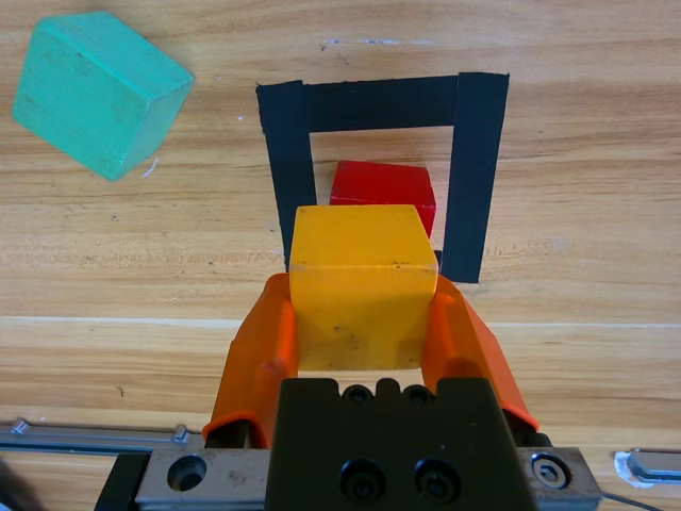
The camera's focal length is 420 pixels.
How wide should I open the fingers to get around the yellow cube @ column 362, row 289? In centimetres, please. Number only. 4.2
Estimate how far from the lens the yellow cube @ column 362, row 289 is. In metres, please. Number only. 0.119
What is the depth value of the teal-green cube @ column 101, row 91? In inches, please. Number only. 5.5
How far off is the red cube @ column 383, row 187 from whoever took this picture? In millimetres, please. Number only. 168
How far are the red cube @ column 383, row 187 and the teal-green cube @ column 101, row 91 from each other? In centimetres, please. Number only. 10.6
